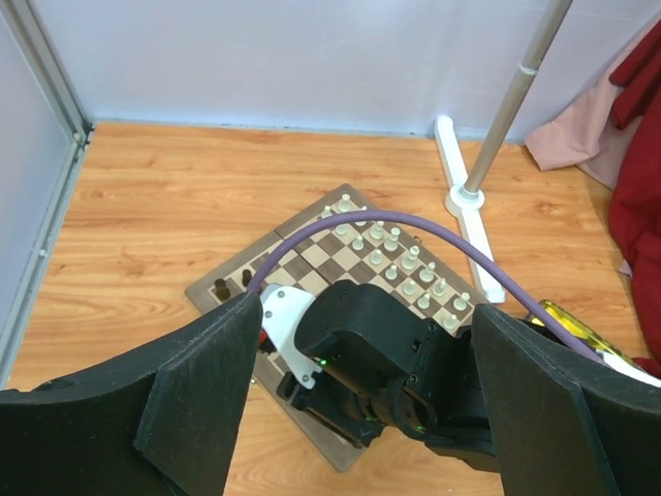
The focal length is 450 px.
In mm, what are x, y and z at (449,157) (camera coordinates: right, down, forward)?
(205, -154, 750)

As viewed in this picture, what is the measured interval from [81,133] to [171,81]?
0.183m

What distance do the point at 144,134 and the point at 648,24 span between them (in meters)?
0.815

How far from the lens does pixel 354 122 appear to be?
2.617 feet

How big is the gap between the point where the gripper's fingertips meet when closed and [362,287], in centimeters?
12.8

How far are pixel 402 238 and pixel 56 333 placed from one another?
0.453 meters

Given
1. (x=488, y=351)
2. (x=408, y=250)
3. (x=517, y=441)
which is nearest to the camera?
(x=517, y=441)

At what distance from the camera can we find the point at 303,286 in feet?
1.915

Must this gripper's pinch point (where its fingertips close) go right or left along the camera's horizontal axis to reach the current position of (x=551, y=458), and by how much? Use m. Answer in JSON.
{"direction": "right", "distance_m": 0.030}

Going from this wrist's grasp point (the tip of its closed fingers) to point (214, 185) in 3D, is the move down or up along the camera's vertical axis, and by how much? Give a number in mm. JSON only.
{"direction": "up", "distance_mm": 115}

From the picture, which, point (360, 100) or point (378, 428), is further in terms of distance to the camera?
point (360, 100)

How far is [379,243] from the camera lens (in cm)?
63.1

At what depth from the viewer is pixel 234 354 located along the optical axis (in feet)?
0.407

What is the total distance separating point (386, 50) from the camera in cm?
68.3

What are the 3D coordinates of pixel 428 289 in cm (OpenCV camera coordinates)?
(13.2, 5.7, 59.4)

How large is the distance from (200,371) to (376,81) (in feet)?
2.312

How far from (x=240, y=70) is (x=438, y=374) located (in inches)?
23.35

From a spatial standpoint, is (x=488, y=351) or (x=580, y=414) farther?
(x=488, y=351)

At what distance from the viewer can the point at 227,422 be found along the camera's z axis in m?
0.119

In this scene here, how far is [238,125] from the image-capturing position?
77.9 cm

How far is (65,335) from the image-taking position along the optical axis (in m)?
0.553

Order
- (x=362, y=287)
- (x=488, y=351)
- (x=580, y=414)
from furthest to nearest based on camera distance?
(x=362, y=287) > (x=488, y=351) > (x=580, y=414)

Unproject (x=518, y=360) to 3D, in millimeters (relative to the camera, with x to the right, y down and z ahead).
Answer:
(44, 26, 99)

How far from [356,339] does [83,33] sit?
25.13 inches

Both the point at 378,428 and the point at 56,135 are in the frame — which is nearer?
the point at 378,428

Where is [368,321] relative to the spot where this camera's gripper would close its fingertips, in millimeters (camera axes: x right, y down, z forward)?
(11, 23, 111)

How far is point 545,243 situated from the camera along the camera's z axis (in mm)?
690
